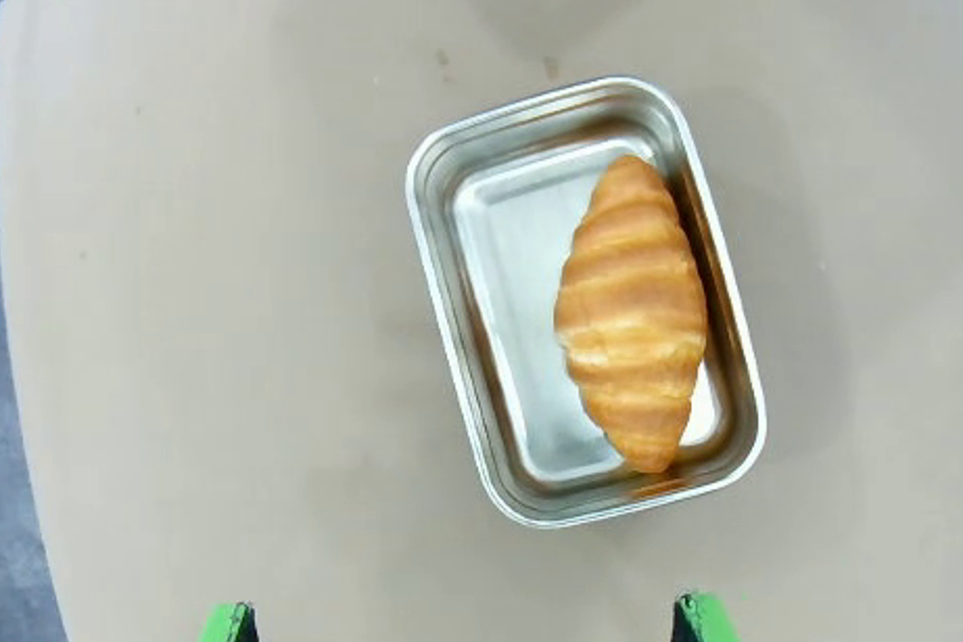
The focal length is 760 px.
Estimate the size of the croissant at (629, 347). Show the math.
Real span ≈ 14.5 cm
Opposite edges: (629, 157), (629, 465)
Span in the image = 465 − 157 = 308 px
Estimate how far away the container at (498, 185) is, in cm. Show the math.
Real span ≈ 19.0 cm
Opposite edges: (531, 99), (643, 508)
Span in the image = √((643 − 531)² + (508 − 99)²) = 424 px
Depth = focal length × real span ÷ span in the image = 760 × 19.0 ÷ 424 = 34.1 cm
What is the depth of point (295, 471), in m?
0.414
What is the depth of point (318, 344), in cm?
40.4
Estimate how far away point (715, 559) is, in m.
0.366
